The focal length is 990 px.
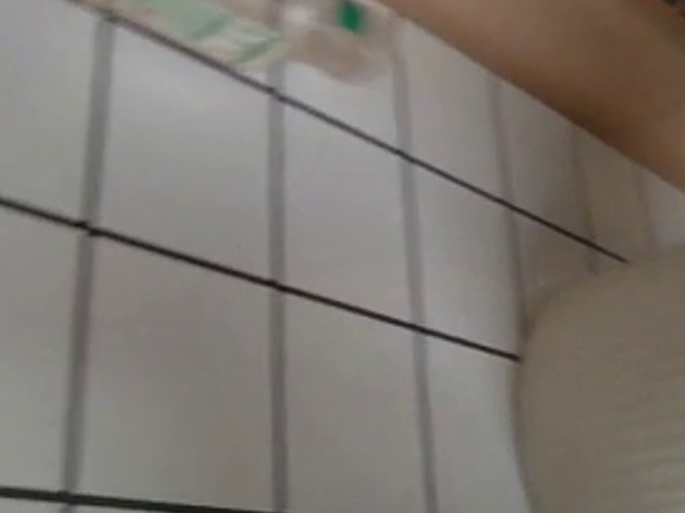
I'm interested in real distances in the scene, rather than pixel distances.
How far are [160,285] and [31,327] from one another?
0.204 feet

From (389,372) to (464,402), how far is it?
0.198 feet

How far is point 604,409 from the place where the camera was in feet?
1.698

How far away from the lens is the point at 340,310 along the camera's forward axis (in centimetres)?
47.3

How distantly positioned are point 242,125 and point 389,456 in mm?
170

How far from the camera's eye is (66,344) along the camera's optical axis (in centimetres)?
35.8

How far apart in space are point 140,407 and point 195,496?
41mm

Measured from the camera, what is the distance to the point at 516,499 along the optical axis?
53.7 cm

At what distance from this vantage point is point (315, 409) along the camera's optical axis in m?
0.443

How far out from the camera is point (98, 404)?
36.1cm

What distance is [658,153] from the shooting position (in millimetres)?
800

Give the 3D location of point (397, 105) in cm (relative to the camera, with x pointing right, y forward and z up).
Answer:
(3.1, 56.0, 8.7)

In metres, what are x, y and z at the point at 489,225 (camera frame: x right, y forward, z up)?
(0.088, 0.596, 0.020)

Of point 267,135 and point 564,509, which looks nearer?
point 267,135

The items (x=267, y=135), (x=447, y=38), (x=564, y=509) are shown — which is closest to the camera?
(x=267, y=135)

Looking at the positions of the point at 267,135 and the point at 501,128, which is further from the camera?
the point at 501,128

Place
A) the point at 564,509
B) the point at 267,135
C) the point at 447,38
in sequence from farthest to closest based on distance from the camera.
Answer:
the point at 447,38 → the point at 564,509 → the point at 267,135

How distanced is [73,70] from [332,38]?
5.02 inches

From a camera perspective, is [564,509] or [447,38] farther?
[447,38]

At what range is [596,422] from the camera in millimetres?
520

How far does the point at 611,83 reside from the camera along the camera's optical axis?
0.708 m

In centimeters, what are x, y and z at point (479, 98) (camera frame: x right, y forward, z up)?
(8.9, 63.3, 10.3)

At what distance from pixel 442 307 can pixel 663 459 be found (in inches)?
5.26
